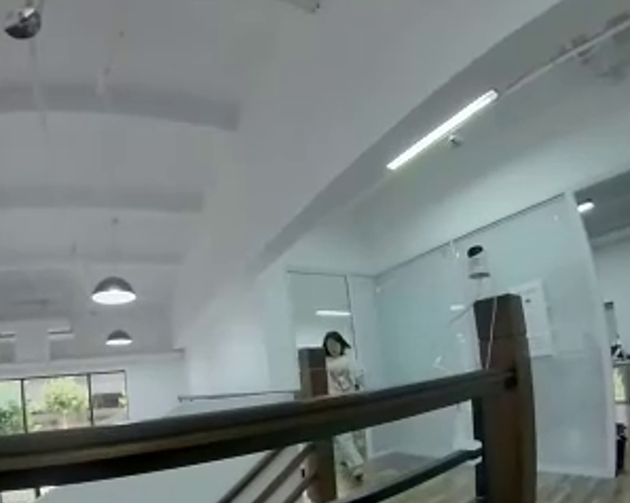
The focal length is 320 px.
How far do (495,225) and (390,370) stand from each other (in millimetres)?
2076

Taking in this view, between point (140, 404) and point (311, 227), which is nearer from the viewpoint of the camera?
point (311, 227)

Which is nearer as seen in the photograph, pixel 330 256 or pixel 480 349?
pixel 480 349

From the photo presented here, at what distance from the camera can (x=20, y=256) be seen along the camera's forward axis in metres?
3.647

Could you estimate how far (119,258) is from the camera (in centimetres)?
445.5

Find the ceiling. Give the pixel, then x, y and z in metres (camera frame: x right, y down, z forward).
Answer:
(216, 165), at (-1.119, -1.041, 3.807)

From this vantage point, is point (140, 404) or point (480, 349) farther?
point (140, 404)

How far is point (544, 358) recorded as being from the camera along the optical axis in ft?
8.042

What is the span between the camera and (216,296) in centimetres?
397.4

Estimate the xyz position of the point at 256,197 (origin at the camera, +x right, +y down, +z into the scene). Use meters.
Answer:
(-0.492, -0.476, 2.848)

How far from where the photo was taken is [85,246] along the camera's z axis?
409.3cm

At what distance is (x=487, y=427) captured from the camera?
0.851 m

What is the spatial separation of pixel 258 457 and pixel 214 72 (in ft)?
10.363

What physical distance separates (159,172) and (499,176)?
3566mm

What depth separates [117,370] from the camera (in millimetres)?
4949

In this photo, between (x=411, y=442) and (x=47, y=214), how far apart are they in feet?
17.191

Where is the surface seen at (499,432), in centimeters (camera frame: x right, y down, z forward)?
(68.0, 58.4, 92.8)

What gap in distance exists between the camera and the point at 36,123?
8.106 feet
